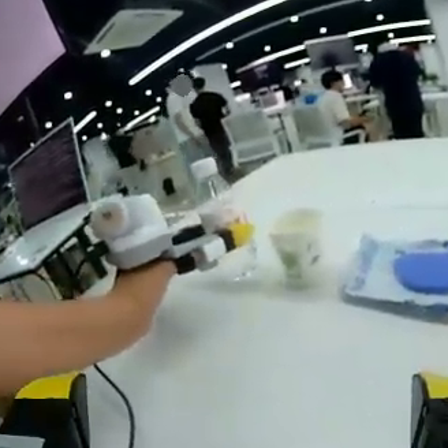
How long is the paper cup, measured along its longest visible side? Roughly 9.9 centimeters.
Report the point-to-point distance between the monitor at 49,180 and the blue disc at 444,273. Roughly 85.0 centimeters.
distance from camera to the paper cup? Roughly 31.9 centimeters.
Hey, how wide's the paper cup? Roughly 5.4 centimeters.
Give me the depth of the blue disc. Roughly 25.6 centimeters.
